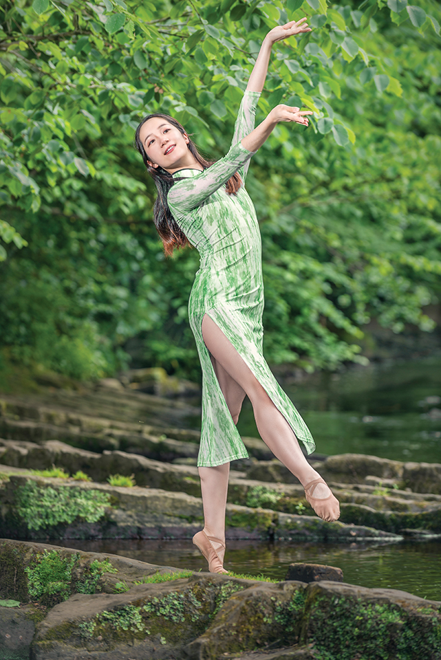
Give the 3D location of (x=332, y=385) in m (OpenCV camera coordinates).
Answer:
(3.48, 1.72, 48.81)

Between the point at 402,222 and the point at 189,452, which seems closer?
the point at 189,452

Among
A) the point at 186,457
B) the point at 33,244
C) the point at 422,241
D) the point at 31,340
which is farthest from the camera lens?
the point at 422,241

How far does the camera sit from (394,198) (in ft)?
96.8

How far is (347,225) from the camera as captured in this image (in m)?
40.0

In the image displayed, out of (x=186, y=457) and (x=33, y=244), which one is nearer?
(x=186, y=457)

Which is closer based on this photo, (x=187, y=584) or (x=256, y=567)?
(x=187, y=584)

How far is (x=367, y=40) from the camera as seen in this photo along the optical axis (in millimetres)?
21797

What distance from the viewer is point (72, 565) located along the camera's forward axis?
28.3ft

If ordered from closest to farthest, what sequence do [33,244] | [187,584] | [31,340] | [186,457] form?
[187,584] → [186,457] → [33,244] → [31,340]

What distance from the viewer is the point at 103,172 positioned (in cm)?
1886

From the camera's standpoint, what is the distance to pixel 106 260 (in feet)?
109

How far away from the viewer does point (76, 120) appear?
12.6 meters

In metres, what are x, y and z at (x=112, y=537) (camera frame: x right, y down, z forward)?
(-0.87, 1.68, 12.74)

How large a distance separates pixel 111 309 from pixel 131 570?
32842 mm

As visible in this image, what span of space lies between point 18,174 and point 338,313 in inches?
855

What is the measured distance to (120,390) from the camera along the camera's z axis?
41.4 m

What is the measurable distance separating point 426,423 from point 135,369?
29277mm

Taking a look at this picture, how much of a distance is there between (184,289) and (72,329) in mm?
14192

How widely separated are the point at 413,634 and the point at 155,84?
664 centimetres

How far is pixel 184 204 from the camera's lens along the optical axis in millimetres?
8187

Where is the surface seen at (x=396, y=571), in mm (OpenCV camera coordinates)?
(1145, 1572, 10242)

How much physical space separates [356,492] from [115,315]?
33.1 metres
